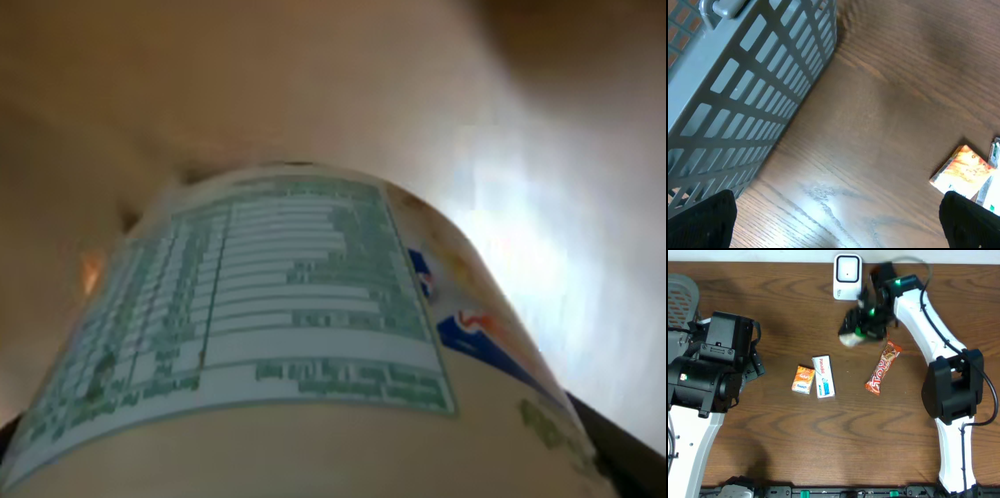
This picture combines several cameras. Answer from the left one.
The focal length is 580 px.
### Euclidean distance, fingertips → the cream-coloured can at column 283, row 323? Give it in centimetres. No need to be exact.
4

